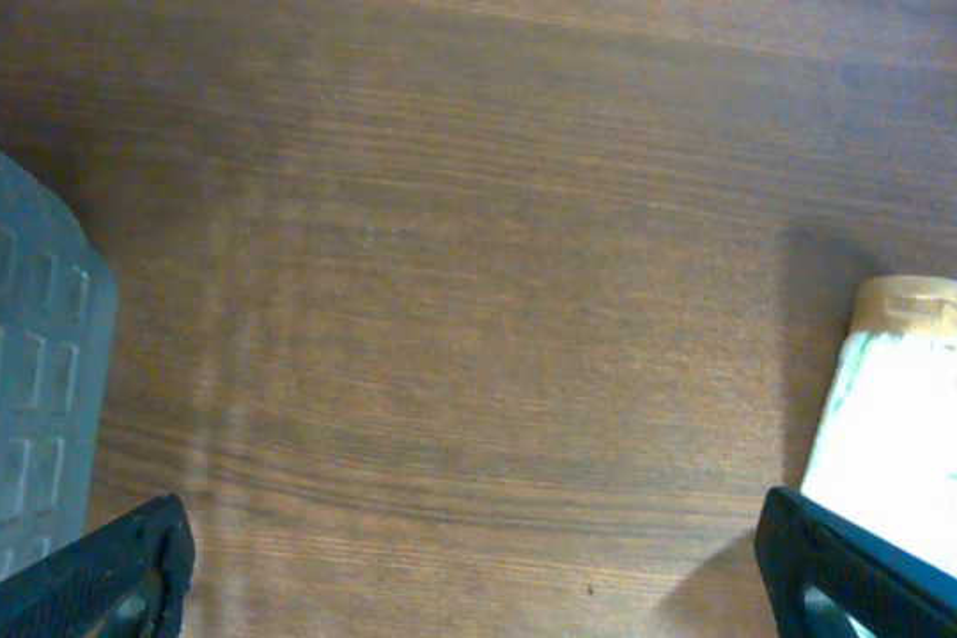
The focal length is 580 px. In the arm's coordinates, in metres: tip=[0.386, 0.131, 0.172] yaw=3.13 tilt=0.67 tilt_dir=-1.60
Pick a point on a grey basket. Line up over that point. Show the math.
Grey basket: pixel (13, 291)
Going straight down, the gripper lands at: (469, 471)
Gap right in the picture ≈ -0.162 m
Gap up in the picture ≈ 0.063 m
Picture right, in the arm's axes = (cos(yaw), sin(yaw)) = (cos(3.13), sin(3.13)) = (-1.000, 0.012)
Picture up, in the arm's axes = (-sin(yaw), cos(yaw)) = (-0.012, -1.000)
Move = gap right × picture right + gap up × picture up = -0.162 × (-1.000, 0.012) + 0.063 × (-0.012, -1.000) = (0.161, -0.065) m
Goal = tip + move = (0.386, 0.131) + (0.161, -0.065) = (0.547, 0.066) m
Distance to move = √(0.161² + (-0.065)²) = 0.174 m
Lined up before the move (within 0.02 m)? 0.174 ≥ 0.02, so no
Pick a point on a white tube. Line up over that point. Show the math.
White tube: pixel (892, 475)
Going straight down, the gripper lands at: (469, 471)
Gap right in the picture ≈ 0.186 m
Gap up in the picture ≈ 0.000 m
Picture right, in the arm's axes = (cos(yaw), sin(yaw)) = (cos(3.13), sin(3.13)) = (-1.000, 0.012)
Picture up, in the arm's axes = (-sin(yaw), cos(yaw)) = (-0.012, -1.000)
Move = gap right × picture right + gap up × picture up = 0.186 × (-1.000, 0.012) + 0.000 × (-0.012, -1.000) = (-0.186, 0.002) m
Goal = tip + move = (0.386, 0.131) + (-0.186, 0.002) = (0.200, 0.133) m
Distance to move = √((-0.186)² + 0.002²) = 0.186 m
Lined up before the move (within 0.02 m)? 0.186 ≥ 0.02, so no
